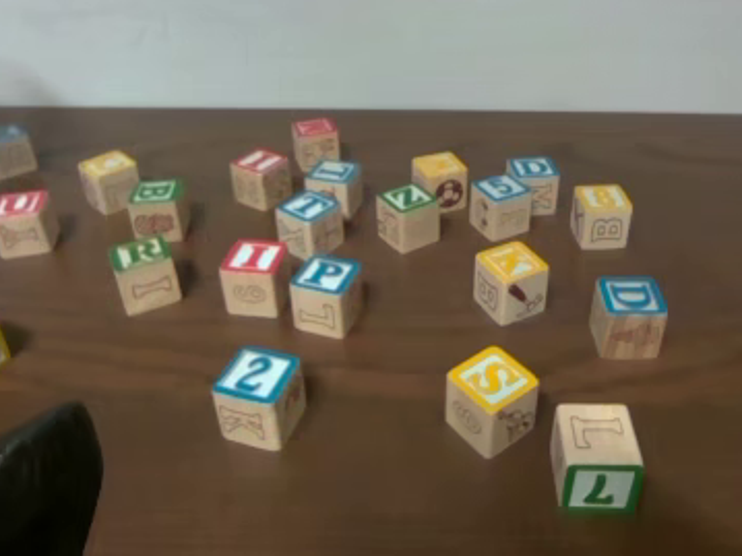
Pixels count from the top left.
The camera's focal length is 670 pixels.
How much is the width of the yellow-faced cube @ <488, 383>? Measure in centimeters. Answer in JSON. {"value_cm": 4.1}
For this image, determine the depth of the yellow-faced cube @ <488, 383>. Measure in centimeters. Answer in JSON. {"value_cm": 28.1}
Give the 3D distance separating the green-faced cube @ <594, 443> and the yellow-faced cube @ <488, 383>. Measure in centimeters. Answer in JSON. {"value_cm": 4.8}
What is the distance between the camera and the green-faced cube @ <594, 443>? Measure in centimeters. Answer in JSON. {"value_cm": 25.8}
